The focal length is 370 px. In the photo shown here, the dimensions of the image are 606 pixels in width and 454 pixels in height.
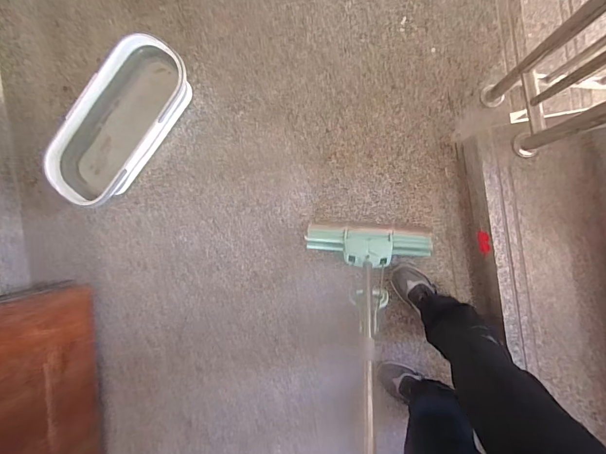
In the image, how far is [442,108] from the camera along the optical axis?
3.803 ft

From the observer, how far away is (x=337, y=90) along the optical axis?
1.21m

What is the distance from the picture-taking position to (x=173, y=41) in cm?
128.5

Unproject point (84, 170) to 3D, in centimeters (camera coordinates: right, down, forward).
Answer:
(-73.5, -19.1, 126.4)

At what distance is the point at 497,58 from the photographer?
1.13 meters

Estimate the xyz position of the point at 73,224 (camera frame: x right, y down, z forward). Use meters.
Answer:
(-0.836, -0.008, 1.365)

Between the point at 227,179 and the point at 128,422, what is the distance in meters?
0.99

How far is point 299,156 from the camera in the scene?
4.042 feet

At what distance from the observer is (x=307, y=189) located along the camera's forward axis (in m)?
1.23

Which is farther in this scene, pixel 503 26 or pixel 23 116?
pixel 23 116

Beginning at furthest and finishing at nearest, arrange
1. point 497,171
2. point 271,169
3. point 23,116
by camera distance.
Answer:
1. point 23,116
2. point 271,169
3. point 497,171

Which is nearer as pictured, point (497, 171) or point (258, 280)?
point (497, 171)

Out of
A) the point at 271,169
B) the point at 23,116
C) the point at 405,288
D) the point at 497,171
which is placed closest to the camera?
the point at 497,171

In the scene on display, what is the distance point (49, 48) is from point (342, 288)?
1.38 metres

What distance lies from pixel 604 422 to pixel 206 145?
55.90 inches

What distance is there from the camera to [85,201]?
120.6 cm

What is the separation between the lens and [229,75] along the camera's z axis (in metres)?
1.27

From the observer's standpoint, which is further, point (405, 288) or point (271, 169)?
point (271, 169)

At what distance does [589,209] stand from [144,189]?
1.35m

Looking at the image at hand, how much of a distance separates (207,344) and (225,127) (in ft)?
2.49

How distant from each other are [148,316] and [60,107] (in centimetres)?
83.2

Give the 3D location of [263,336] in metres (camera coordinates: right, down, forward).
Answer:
(-0.136, 0.373, 1.283)

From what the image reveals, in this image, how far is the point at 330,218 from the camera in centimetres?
121.7
